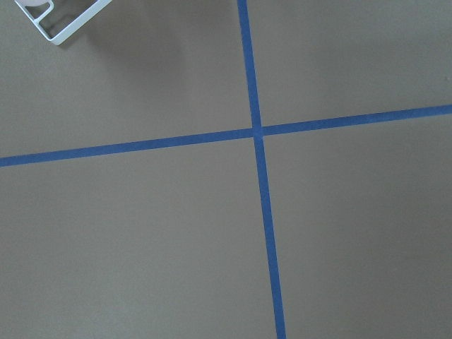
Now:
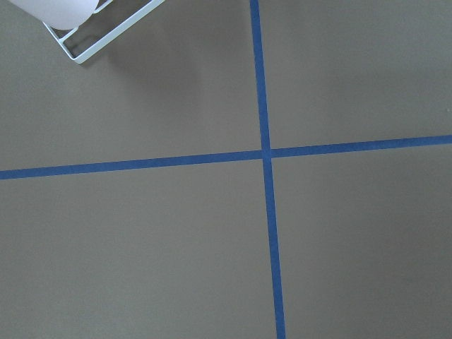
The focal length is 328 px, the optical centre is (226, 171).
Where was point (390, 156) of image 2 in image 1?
[388, 129]
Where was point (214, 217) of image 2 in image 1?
[205, 201]
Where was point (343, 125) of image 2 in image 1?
[337, 98]
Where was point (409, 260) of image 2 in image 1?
[411, 238]
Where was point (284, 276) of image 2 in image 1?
[280, 259]
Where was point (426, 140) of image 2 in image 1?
[426, 110]
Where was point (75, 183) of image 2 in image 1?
[60, 170]
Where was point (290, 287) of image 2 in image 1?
[287, 270]
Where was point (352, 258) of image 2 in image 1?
[351, 237]
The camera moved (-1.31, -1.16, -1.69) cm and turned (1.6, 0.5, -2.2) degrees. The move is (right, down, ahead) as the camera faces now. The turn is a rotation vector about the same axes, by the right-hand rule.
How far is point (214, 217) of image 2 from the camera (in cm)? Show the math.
Same point in image 1: (205, 201)
Lens distortion: small
Without the rotation = (205, 201) rotated by (-1.6, -0.5, 2.2) degrees = (201, 209)
Shift in x = 201 − 214 = -13 px
Pixels from centre = 201 − 226 = -25 px
Depth = (focal length × move right − pixels from centre × move ahead) ÷ shift = (328 × (-1.31) − (-25) × (-1.69)) ÷ (-13) = (-429.68 − 42.25) ÷ (-13) = -471.93 ÷ (-13) = 36.3 cm
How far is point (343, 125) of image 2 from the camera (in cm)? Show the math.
Same point in image 1: (337, 98)
Lens distortion: small
Without the rotation = (337, 98) rotated by (-1.6, -0.5, 2.2) degrees = (336, 112)
Shift in y = 112 − 125 = -13 px
Pixels from centre = 112 − 171 = -59 px
Depth = (focal length × move down − pixels from centre × move ahead) ÷ shift = (328 × (-1.16) − (-59) × (-1.69)) ÷ (-13) = (-380.48 − 99.71) ÷ (-13) = -480.19 ÷ (-13) = 36.9 cm
